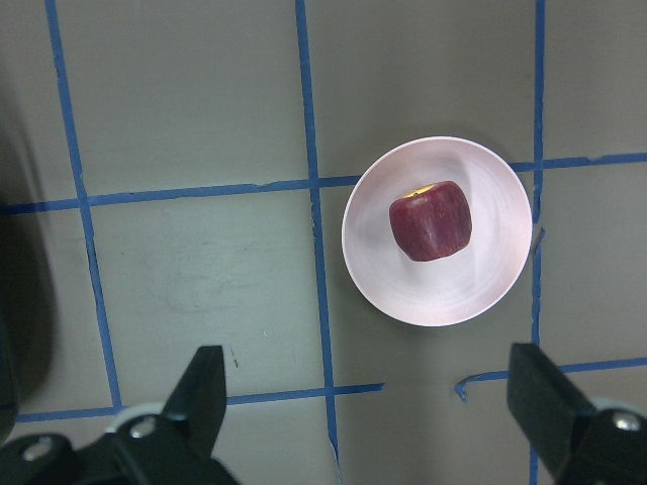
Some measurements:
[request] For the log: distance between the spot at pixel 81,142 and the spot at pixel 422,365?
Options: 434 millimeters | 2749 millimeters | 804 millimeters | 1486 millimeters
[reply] 434 millimeters
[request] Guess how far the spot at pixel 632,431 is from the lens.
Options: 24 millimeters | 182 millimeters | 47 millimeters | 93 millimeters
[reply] 93 millimeters
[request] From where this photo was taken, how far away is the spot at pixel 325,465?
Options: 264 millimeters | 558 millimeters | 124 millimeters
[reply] 558 millimeters
